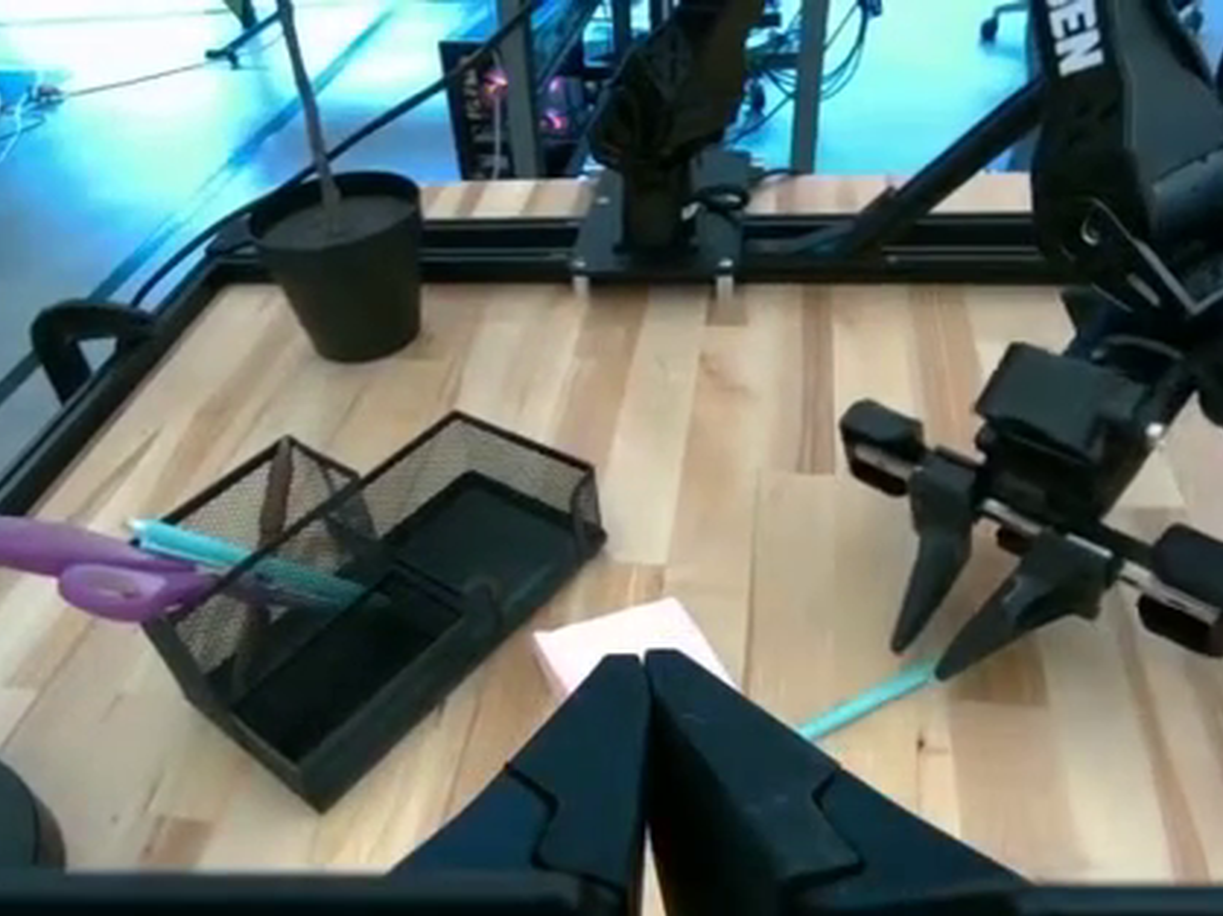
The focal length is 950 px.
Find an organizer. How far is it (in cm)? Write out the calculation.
Position in the image: (433, 520)
Edge pixels: (198, 709), (496, 425)
Size in the image = sqrt((496 - 198)**2 + (709 - 425)**2) = 412 px
True size ~ 21.4 cm
Depth = focal length * true size / size in the image = 950 * 21.4 / 412 = 49.3 cm
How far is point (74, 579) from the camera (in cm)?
34.1
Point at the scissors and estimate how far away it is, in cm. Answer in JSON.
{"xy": [124, 584], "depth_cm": 35.7}
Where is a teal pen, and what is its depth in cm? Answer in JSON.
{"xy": [915, 675], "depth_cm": 43.2}
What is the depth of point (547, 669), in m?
0.45
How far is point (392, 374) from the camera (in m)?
0.66
